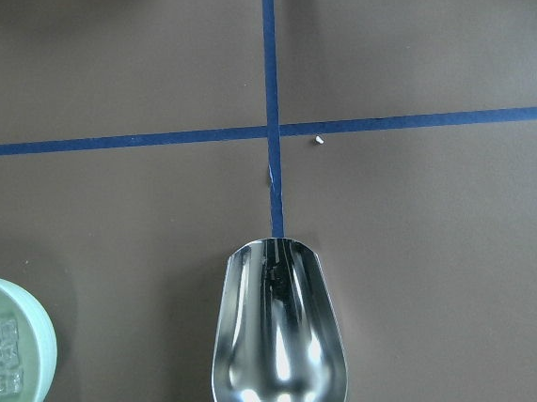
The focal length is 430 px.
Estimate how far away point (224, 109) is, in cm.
37.4
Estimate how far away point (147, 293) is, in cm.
36.8
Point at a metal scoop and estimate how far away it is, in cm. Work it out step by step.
Position in the image: (278, 345)
Edges: (219, 320), (335, 320)
Size in the image = 335 - 219 = 116 px
Actual size ≈ 8.8 cm
Depth = focal length · actual size / size in the image = 430 · 8.8 / 116 = 32.6 cm
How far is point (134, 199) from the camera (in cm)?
37.6
